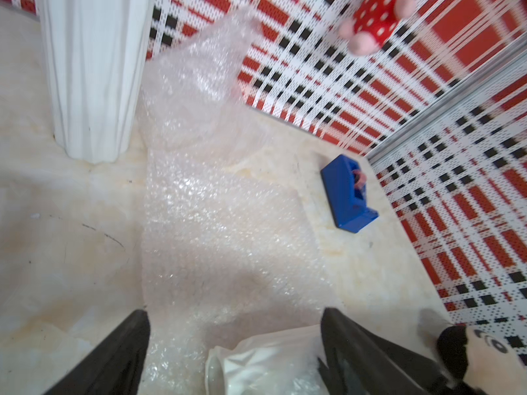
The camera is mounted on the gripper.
At what distance from the camera does the blue dispenser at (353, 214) appear in m?
0.440
Check whether the blue dispenser lies right of the TCP. (yes/no)
yes
Estimate the straight-line distance from the gripper tips to the bubble wrap sheet at (234, 273). Use m.
0.205
